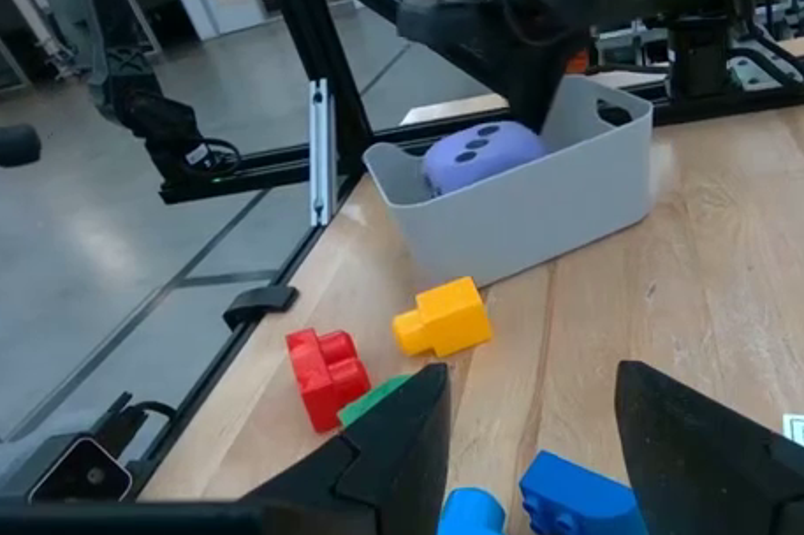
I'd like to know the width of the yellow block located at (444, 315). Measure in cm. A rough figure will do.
4 centimeters
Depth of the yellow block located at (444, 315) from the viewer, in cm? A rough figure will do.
About 34 centimeters from the camera.
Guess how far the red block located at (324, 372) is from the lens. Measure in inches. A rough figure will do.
About 13 inches from the camera.
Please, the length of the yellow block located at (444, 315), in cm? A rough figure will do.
I'd put the yellow block located at (444, 315) at 6 centimeters.
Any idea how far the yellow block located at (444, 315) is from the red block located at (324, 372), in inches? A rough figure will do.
Close to 3 inches.
